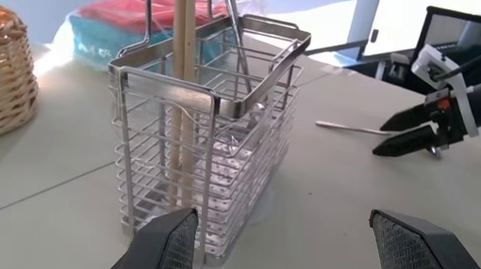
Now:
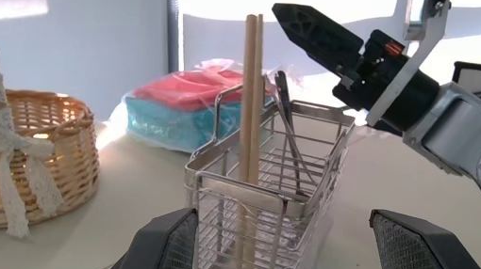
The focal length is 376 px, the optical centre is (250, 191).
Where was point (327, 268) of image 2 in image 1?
[278, 194]
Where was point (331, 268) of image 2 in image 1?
[281, 194]
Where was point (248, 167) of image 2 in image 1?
[187, 74]
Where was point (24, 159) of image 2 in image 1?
out of view
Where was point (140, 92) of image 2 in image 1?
[85, 11]
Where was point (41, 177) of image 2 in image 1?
out of view
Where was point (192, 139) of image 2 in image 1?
hidden
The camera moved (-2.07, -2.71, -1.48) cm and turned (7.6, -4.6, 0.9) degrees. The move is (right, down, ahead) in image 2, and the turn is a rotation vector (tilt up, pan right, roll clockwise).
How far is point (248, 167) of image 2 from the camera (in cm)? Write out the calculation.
Match in image 1: (187, 74)
Lens distortion: small
Without the rotation = (187, 74) rotated by (-7.6, 4.6, -0.9) degrees = (218, 128)
Disparity in y = 128 - 167 = -39 px
Pixels from centre = 128 - 191 = -63 px
Depth = (focal length × move down - pixels from centre × move ahead) / disparity = (376 × (-2.71) - (-63) × (-1.48)) / (-39) = (-1018.96 - 93.24) / (-39) = -1112.2 / (-39) = 28.5 cm
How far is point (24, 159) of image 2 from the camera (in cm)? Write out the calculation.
Match in image 1: out of view, so can't triangulate
Depth ≈ 37.0 cm
